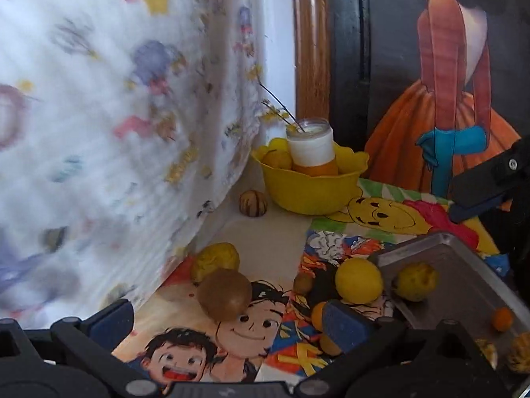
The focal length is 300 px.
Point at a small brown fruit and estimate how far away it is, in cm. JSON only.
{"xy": [224, 294], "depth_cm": 31.6}
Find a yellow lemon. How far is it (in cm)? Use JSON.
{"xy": [359, 278], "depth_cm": 32.2}
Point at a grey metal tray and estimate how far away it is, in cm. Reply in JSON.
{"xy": [469, 290], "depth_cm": 31.8}
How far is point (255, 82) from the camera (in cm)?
45.5
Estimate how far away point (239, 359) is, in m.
0.288
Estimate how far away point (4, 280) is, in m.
0.123
